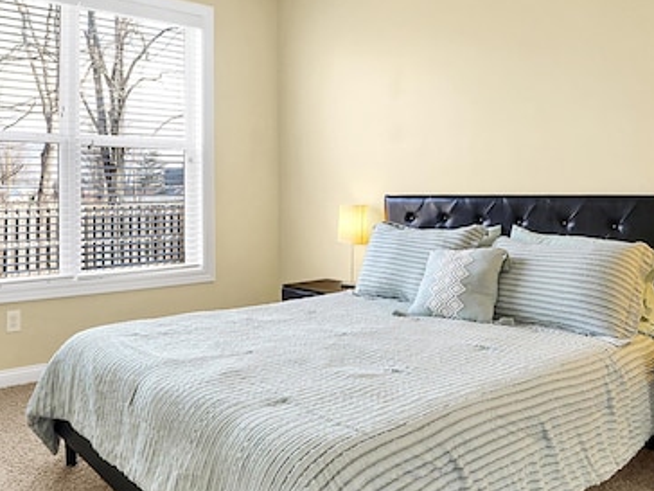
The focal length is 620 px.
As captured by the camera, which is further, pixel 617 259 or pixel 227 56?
pixel 227 56

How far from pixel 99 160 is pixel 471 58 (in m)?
2.38

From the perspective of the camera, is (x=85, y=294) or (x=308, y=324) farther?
(x=85, y=294)

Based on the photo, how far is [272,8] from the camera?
4.69 metres

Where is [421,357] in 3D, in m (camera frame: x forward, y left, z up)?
(2.17, -0.31, -0.37)

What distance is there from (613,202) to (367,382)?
169 centimetres

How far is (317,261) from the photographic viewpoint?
15.0 ft

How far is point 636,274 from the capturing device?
2634 mm

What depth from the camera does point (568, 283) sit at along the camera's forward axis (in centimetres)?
265

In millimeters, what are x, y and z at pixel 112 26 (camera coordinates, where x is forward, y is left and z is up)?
(3877, 1415, 1444)

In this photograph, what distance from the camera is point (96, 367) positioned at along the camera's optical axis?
2.20m

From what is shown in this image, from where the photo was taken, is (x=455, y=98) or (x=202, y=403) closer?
(x=202, y=403)

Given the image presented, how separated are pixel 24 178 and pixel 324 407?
275cm

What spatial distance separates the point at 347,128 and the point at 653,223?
6.77 ft

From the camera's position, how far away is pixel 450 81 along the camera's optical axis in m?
3.63

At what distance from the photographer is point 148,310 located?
4169 millimetres

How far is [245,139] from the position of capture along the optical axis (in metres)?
4.59

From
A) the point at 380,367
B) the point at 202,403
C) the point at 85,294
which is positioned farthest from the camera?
the point at 85,294

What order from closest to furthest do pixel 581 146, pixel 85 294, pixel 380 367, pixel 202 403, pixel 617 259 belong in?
1. pixel 202 403
2. pixel 380 367
3. pixel 617 259
4. pixel 581 146
5. pixel 85 294

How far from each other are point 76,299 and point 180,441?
2409mm

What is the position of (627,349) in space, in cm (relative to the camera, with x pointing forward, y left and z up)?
(248, -113, -39)

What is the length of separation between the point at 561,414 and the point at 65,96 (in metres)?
3.21

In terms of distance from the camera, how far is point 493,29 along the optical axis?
3400 millimetres
